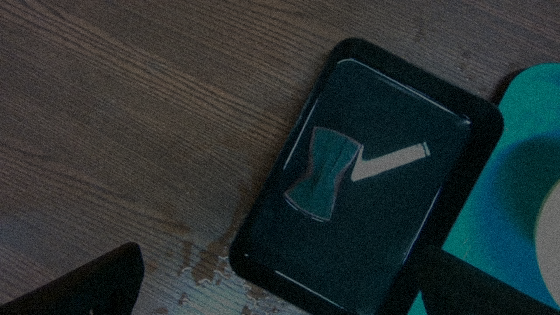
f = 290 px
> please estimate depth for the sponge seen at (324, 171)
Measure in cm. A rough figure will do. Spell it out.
Thirty centimetres.
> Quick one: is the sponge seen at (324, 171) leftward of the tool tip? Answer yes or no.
No.
